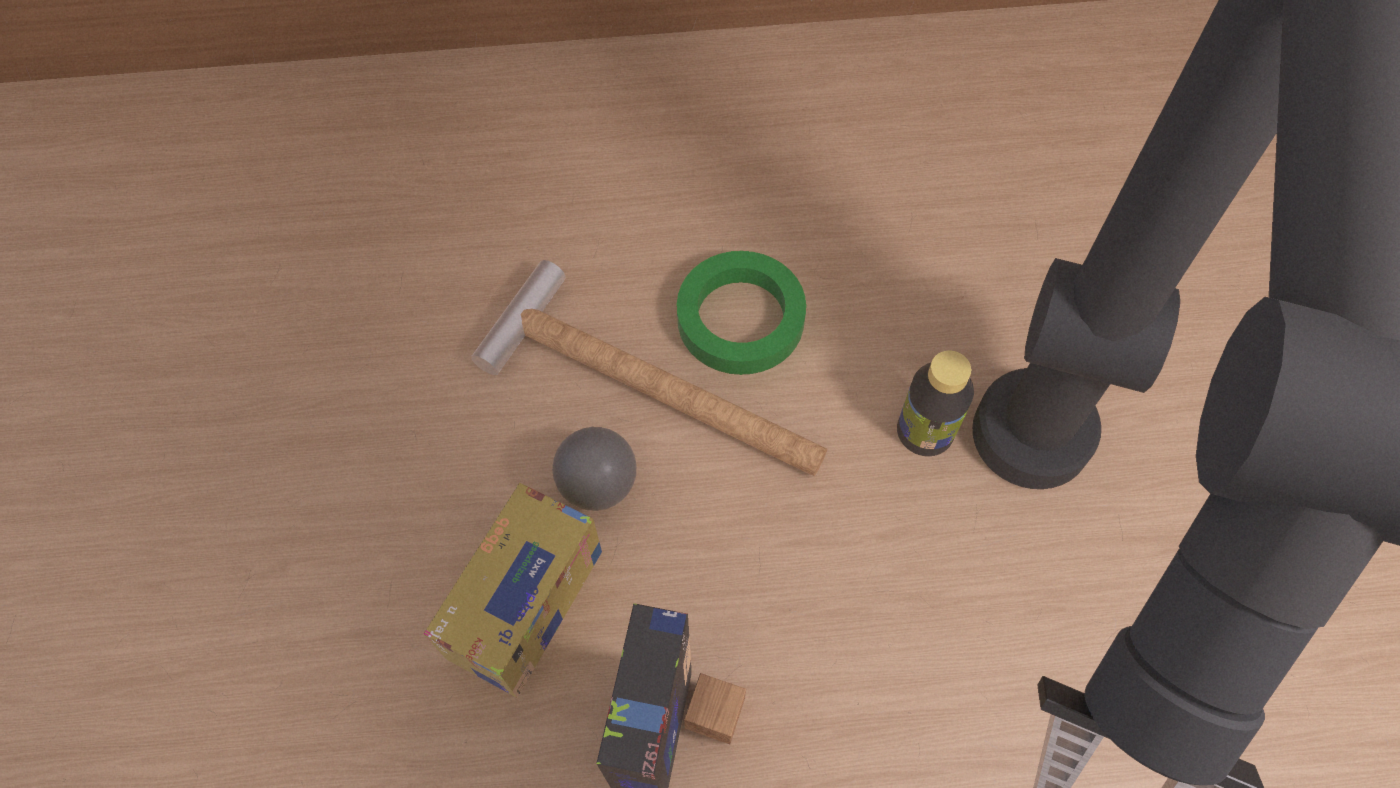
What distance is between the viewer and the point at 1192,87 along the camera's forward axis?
21.92 inches

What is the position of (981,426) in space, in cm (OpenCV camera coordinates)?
(22.8, 2.6, 89.0)

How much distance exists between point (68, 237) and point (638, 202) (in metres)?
0.53

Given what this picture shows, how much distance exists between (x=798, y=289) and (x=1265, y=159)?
0.48 m

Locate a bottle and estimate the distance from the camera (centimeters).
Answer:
[936,404], 84.0 centimeters

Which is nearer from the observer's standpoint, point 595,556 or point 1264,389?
point 1264,389

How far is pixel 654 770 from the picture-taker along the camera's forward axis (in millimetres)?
645

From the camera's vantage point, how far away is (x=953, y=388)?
2.699ft

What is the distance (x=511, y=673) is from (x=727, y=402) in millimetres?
279

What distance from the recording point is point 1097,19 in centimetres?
113.4

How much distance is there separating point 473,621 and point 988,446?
0.42 meters

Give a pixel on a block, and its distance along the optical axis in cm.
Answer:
(715, 708), 78.6 cm

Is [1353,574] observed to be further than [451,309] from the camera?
No

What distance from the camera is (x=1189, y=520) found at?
88.5 cm

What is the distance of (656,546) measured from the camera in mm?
878

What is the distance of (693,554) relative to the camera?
2.871 feet

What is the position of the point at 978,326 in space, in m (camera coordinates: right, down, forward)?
(0.245, -0.059, 0.968)

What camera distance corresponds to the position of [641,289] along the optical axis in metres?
0.99

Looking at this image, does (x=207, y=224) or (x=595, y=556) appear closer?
(x=595, y=556)
